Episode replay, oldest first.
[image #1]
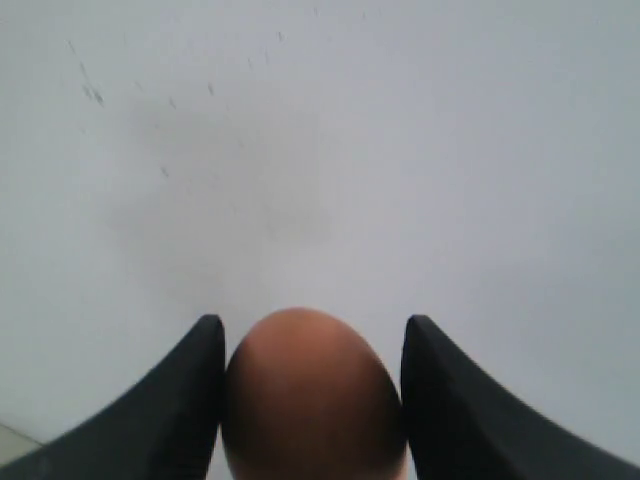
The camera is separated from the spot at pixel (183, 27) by 14 inches.
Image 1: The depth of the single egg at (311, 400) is 4 inches.
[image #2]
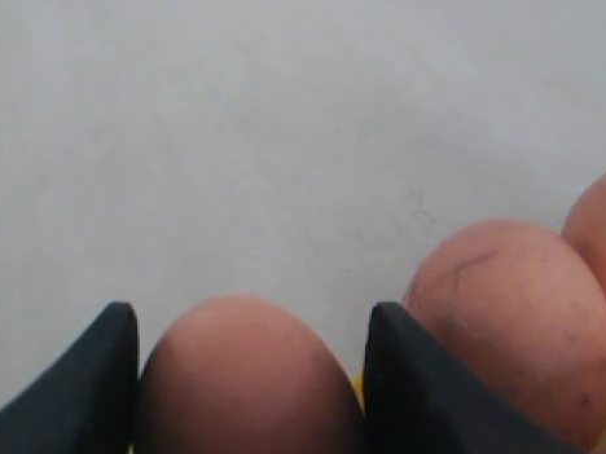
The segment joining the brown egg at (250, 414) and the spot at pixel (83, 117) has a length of 10 inches.
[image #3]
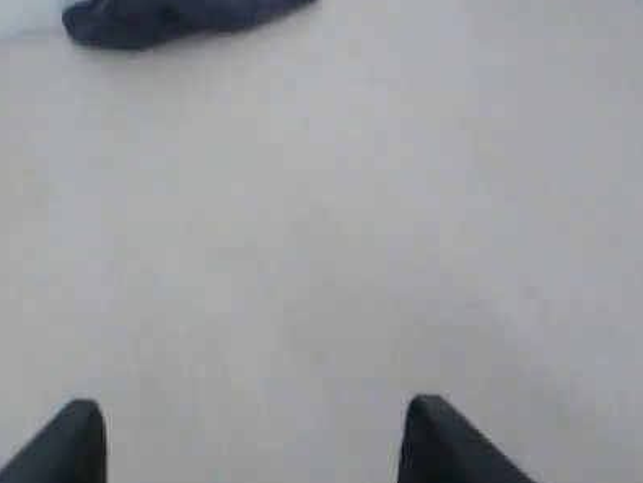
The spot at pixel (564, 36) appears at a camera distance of 22 inches.
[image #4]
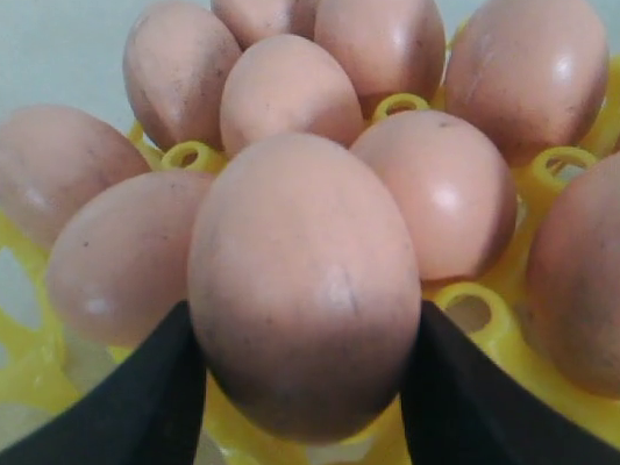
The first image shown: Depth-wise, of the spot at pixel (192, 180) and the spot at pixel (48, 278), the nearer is the spot at pixel (192, 180).
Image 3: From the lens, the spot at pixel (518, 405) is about 12 inches away.
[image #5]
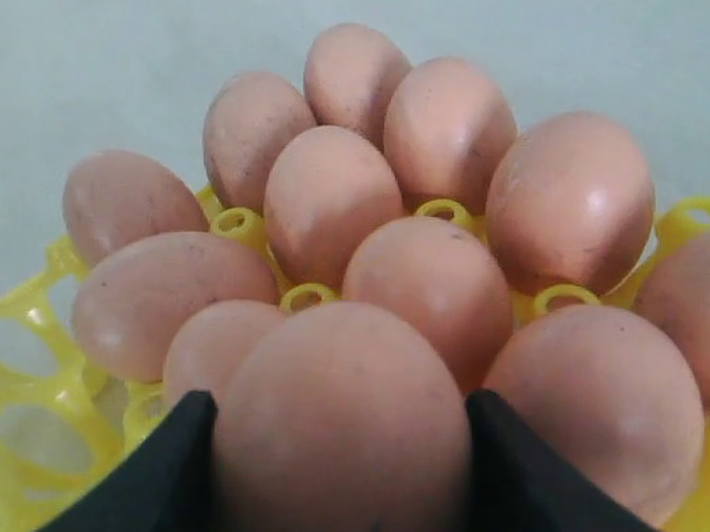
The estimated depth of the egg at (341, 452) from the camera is 4 inches.
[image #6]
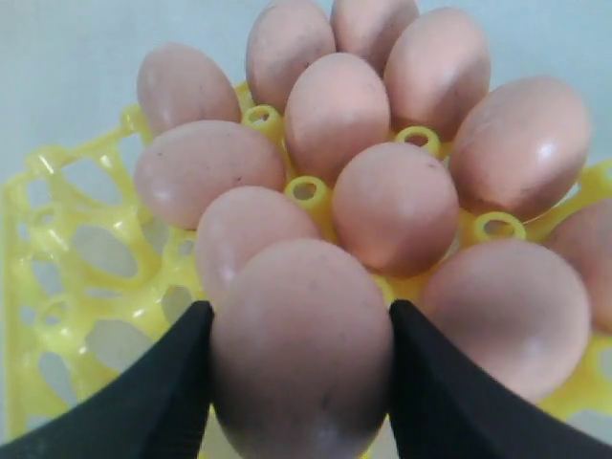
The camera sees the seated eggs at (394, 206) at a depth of 6 inches.
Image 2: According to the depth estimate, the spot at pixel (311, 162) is 11 inches from the camera.
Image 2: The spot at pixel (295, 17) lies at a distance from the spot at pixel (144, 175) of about 6 inches.
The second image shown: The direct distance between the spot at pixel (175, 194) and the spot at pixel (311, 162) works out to 2 inches.
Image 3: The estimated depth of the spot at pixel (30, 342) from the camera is 14 inches.
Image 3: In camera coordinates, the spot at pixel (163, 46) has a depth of 25 inches.
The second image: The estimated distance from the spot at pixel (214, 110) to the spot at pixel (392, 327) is 9 inches.
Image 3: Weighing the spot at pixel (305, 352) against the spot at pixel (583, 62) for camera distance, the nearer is the spot at pixel (305, 352).
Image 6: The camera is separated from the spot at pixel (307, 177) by 7 inches.
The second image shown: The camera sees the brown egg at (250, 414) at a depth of 4 inches.
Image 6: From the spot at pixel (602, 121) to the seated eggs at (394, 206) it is 6 inches.
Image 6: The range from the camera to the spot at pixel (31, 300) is 8 inches.
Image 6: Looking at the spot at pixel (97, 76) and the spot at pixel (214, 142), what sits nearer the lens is the spot at pixel (214, 142).
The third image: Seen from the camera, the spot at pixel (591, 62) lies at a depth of 21 inches.
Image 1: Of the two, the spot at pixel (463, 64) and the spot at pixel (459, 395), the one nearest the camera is the spot at pixel (459, 395).
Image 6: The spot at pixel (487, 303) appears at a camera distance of 5 inches.
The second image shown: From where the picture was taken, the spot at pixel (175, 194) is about 10 inches away.
